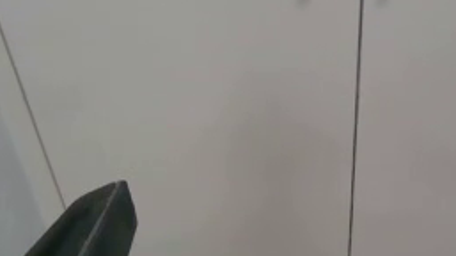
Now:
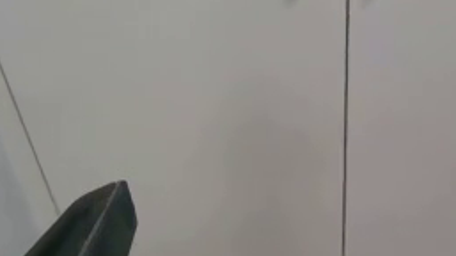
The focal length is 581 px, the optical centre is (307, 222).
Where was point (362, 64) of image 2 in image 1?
[374, 66]
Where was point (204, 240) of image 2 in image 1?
[210, 239]
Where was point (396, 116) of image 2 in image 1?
[406, 119]
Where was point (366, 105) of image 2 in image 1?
[376, 108]
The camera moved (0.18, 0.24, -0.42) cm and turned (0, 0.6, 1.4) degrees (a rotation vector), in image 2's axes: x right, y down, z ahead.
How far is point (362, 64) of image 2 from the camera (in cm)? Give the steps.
Match in image 1: (374, 66)
Lens distortion: small
With the camera's turn undone = (374, 66) rotated by (0, -0.6, -1.4) degrees = (364, 65)
Parallax in x = 364 - 362 = 2 px, too small to triangulate
Depth ≈ 68.5 cm
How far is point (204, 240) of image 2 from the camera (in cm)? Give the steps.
Match in image 1: (210, 239)
Lens distortion: small
With the camera's turn undone = (210, 239) rotated by (0, -0.6, -1.4) degrees = (204, 241)
Parallax in y = 241 - 240 = 1 px, too small to triangulate
Depth ≈ 87.4 cm
